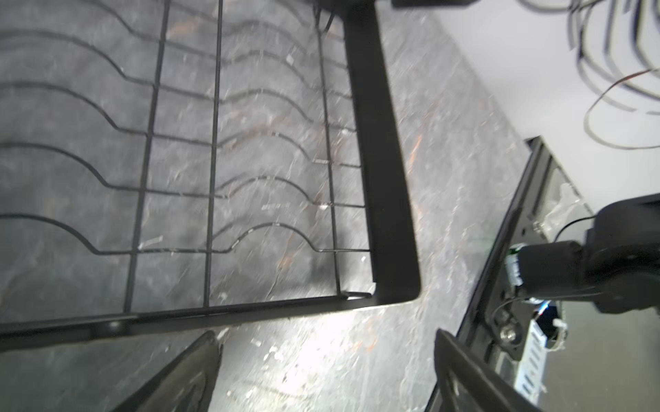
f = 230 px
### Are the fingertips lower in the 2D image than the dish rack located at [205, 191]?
Yes.

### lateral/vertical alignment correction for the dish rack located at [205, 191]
I'd say 9.1 cm left and 2.2 cm up.

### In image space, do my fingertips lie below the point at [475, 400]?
No.

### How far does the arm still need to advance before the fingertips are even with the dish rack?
Approximately 9.5 cm.

